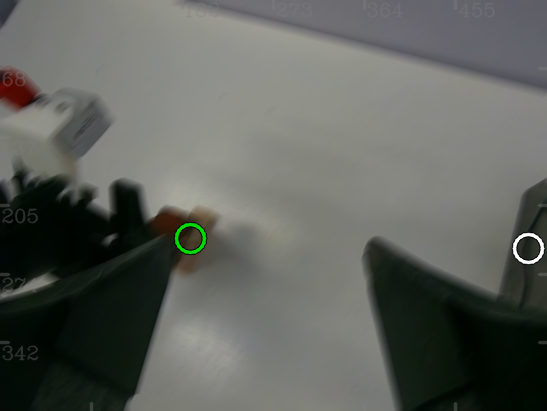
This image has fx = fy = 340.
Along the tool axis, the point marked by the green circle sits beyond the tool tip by 6 in.
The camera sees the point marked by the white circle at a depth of 15 in.
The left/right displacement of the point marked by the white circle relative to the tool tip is 11 in to the right.
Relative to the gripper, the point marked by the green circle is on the left.
